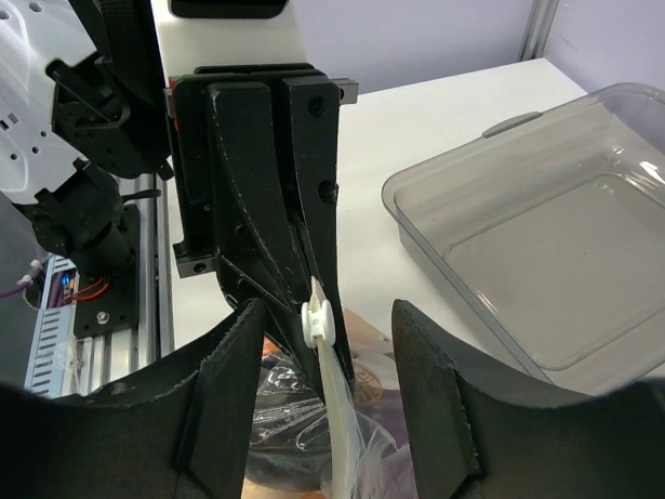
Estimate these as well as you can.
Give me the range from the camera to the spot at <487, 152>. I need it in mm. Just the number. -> 512
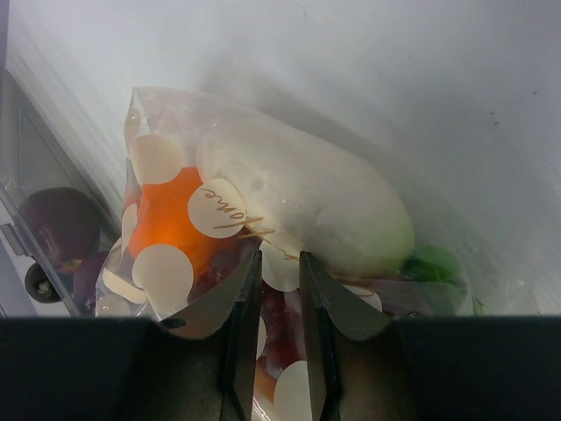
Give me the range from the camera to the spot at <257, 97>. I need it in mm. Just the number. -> 208
